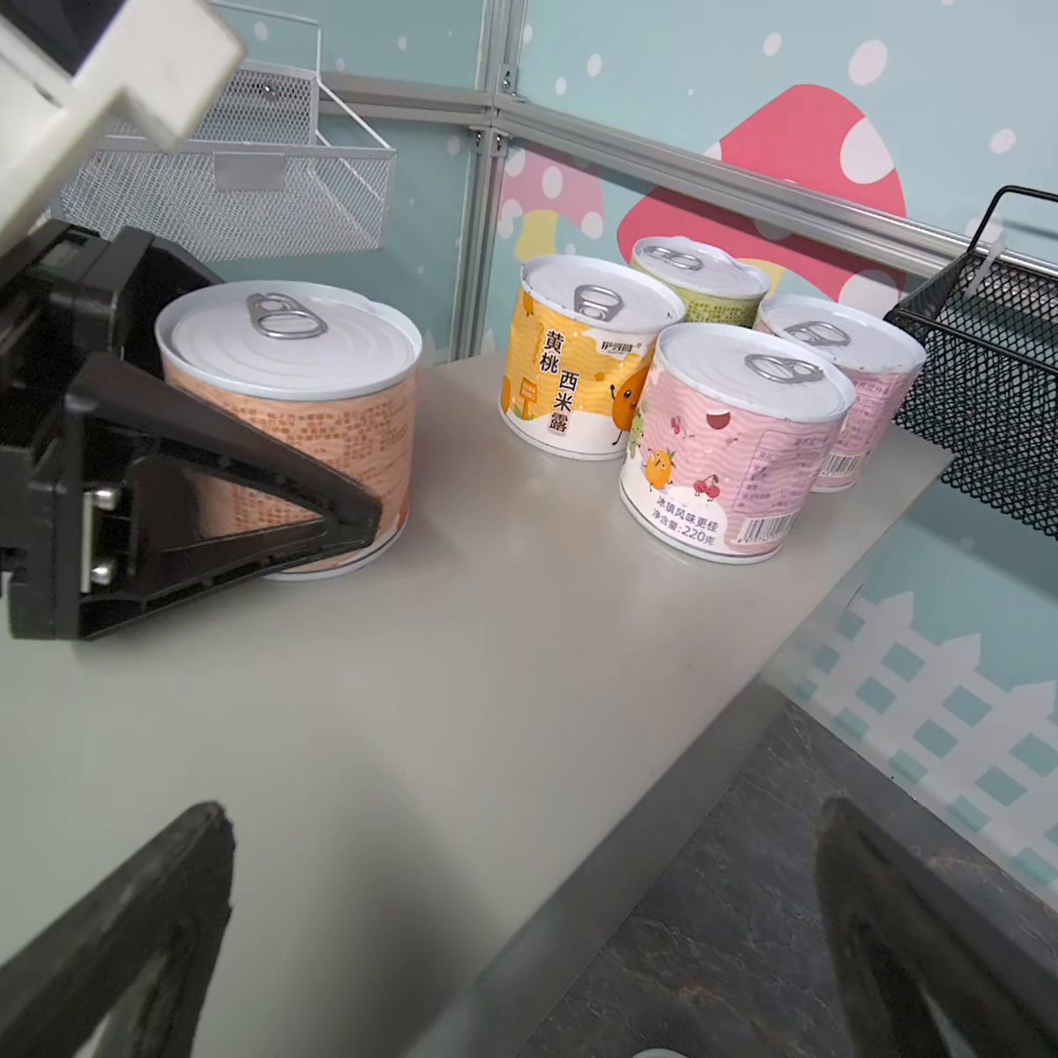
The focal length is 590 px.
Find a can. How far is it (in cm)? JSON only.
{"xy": [743, 402], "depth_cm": 19.8}
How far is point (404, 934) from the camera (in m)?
0.124
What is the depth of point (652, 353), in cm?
24.9
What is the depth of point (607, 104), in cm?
63.8
